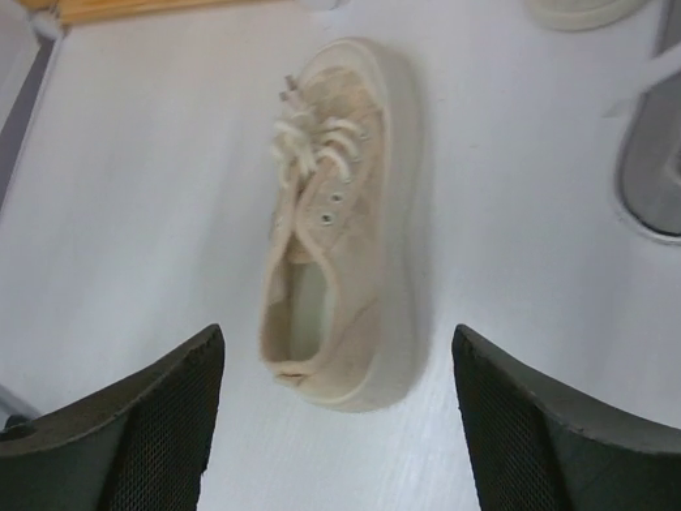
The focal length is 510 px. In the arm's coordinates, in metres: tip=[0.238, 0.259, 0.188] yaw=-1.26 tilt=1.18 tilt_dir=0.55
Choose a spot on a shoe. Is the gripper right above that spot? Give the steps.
Shoe: at (346, 149)
Spot straight below the gripper: (489, 367)
Error right in the picture ≈ -0.059 m
Error up in the picture ≈ 0.128 m
Picture right, in the arm's axes = (cos(yaw), sin(yaw)) = (cos(-1.26), sin(-1.26)) = (0.306, -0.952)
Picture up, in the arm's axes = (-sin(yaw), cos(yaw)) = (0.952, 0.306)
Move = error right * picture right + error up * picture up = -0.059 * (0.306, -0.952) + 0.128 * (0.952, 0.306) = (0.104, 0.095) m
Goal = tip + move = (0.238, 0.259) + (0.104, 0.095) = (0.342, 0.354) m
Distance to move = sqrt(0.104^2 + 0.095^2) = 0.141 m
Lined up (within 0.02 m)? 0.141 >= 0.02, so no
